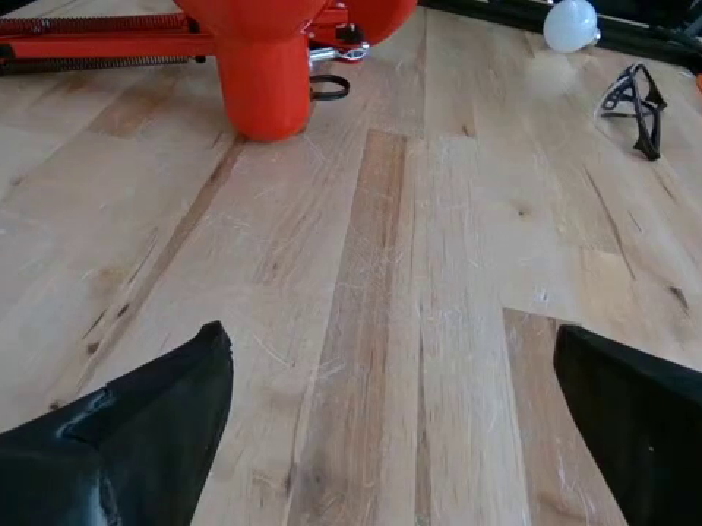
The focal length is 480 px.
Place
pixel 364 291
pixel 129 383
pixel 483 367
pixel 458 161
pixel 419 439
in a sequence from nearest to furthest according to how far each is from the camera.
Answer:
1. pixel 129 383
2. pixel 419 439
3. pixel 483 367
4. pixel 364 291
5. pixel 458 161

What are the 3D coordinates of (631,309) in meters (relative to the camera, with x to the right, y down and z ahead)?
(0.157, 0.026, 0.263)

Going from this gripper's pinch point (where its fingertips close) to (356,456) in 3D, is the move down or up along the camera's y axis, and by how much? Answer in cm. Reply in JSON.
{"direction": "down", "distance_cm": 5.4}

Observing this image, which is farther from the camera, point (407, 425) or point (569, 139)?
point (569, 139)

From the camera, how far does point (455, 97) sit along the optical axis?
0.425 m

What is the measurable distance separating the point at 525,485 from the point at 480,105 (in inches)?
13.11

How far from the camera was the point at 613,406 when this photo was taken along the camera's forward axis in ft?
0.279

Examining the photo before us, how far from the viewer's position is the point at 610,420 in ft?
0.282

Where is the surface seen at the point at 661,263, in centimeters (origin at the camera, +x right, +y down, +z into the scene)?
(19.8, 0.0, 29.8)

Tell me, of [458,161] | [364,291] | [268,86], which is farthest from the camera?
[458,161]

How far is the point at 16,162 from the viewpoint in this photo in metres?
0.265

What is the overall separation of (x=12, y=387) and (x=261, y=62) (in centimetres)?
20.4

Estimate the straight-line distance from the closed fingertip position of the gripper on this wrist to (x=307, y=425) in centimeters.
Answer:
9.1

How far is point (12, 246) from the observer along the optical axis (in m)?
0.223

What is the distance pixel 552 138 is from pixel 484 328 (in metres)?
0.239

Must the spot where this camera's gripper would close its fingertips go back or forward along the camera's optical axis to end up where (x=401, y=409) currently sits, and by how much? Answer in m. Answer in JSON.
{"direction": "forward", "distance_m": 0.087}

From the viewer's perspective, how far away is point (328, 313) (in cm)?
22.5

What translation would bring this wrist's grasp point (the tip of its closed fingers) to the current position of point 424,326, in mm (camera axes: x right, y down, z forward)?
(25, 12, 120)

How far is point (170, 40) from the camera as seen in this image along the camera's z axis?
1.031ft

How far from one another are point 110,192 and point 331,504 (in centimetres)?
20.1

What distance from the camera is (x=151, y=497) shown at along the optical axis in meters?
0.071

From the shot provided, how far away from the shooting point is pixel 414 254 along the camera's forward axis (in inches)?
10.47

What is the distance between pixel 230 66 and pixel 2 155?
13.9 centimetres

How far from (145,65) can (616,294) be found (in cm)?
37.4

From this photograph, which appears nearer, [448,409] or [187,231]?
[448,409]

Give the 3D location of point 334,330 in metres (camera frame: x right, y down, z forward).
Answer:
(-0.008, 0.031, 0.219)

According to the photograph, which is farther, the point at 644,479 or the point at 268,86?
the point at 268,86
